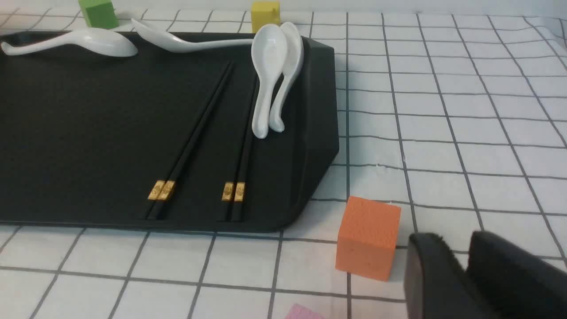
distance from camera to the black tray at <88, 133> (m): 0.379
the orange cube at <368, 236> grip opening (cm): 3.5
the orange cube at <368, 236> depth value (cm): 24.3
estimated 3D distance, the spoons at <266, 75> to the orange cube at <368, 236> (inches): 9.3
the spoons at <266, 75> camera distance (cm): 42.0
